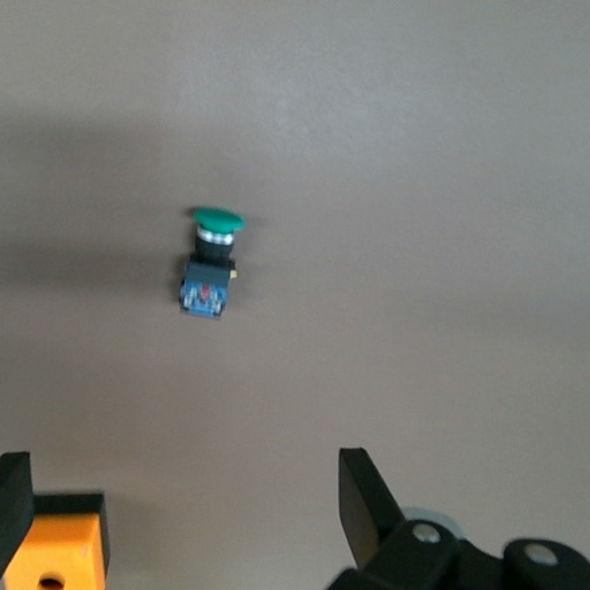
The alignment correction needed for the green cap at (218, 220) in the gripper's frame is 1.2cm right and 6.9cm up.
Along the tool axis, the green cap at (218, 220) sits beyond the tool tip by 22.5cm.
